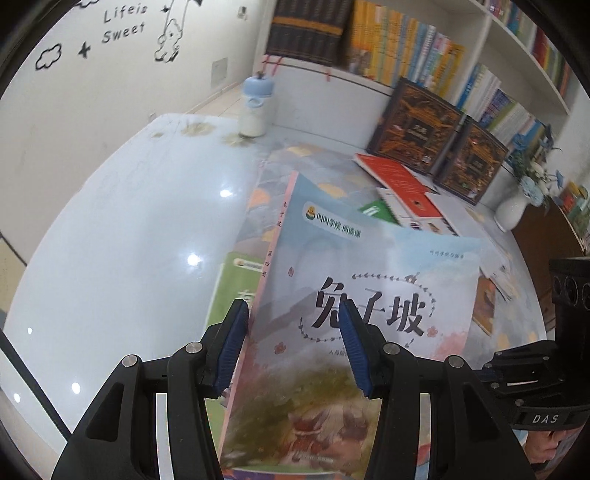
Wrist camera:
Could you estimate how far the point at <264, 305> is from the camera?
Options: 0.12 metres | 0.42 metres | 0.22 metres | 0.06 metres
0.12 metres

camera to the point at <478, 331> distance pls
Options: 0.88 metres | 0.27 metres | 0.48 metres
0.27 metres

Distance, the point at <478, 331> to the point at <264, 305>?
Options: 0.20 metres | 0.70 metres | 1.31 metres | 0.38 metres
0.38 metres

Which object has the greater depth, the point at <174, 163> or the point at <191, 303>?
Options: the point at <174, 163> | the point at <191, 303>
the point at <174, 163>

